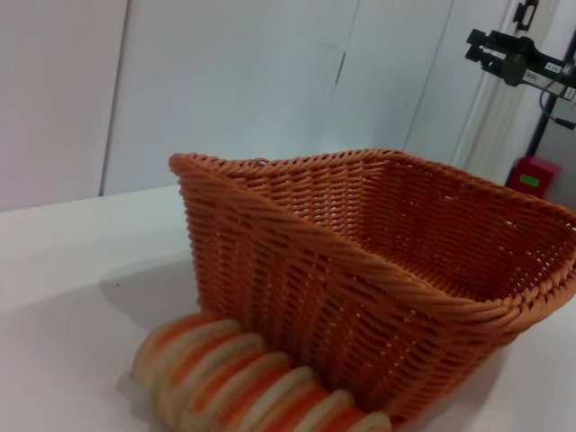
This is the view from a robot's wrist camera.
I'd like to know how much farther the stand located at <518, 53> is than the spot at <166, 47> from where the camera is. Tell me briefly. Close to 9.0 inches.
Where along the depth axis is the spot at <78, 33>, counting from the camera? Tell me briefly. Estimated at 15.7 inches.
Judging by depth only, is the spot at <453, 179> nearer to the viewer than the basket located at <361, 269>? no
Is the spot at <81, 134> further back in the scene than the bread located at <252, 387>? yes
Which lies at a shorter distance from the camera: the spot at <101, 311> or the spot at <439, 30>? Tell me briefly. The spot at <101, 311>.
Can you tell how far the spot at <540, 130> is from the camera? Answer in a sentence. It's roughly 94.7 inches from the lens.
Give an estimate of the distance between the bread located at <252, 387> and the stand located at <518, 53>. Answer in a sentence. That's roughly 24.6 inches.
